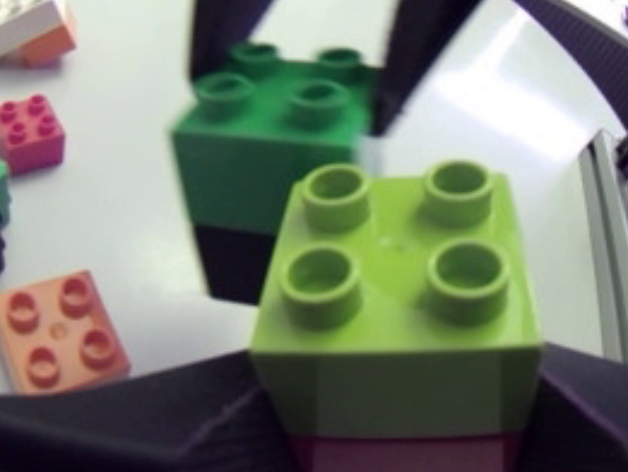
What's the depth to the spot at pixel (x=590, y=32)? About 1.160m.
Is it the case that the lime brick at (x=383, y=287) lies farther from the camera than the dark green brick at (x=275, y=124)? No.
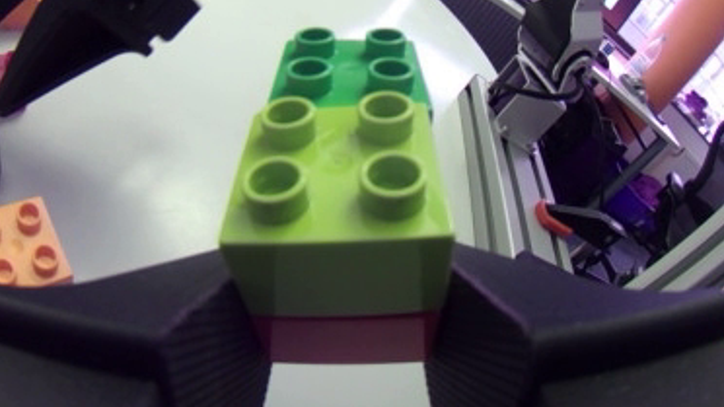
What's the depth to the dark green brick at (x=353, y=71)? About 0.096m.
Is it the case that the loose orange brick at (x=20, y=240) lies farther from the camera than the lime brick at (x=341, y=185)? Yes.
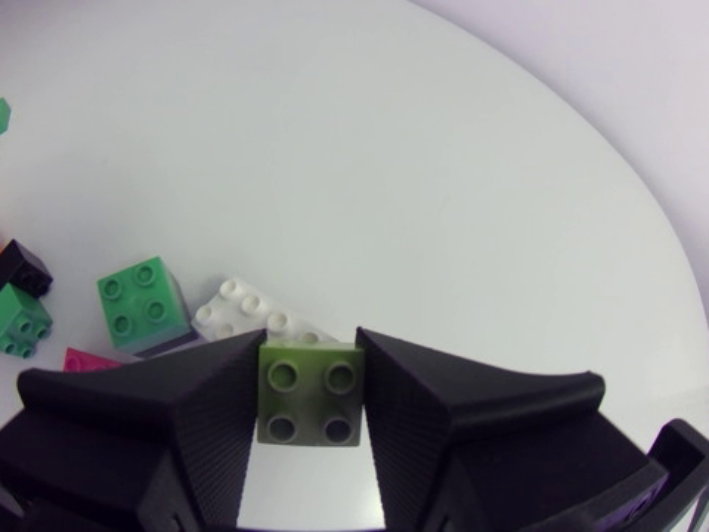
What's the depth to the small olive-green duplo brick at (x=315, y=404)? About 0.097m.
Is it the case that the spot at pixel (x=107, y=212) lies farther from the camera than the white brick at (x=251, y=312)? Yes.
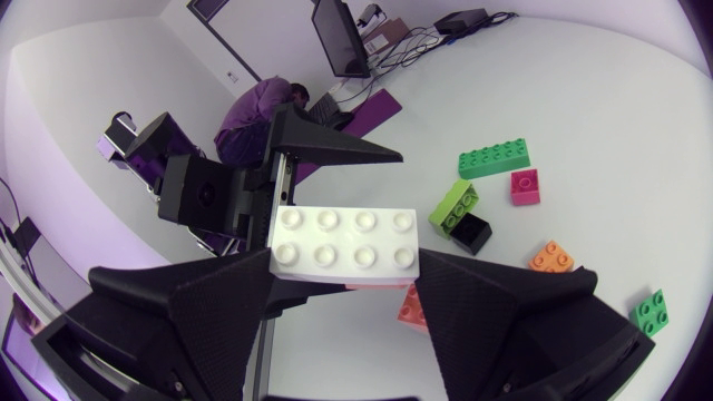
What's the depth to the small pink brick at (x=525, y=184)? About 0.220m.
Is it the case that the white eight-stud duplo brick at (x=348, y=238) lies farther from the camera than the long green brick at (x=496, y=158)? No.
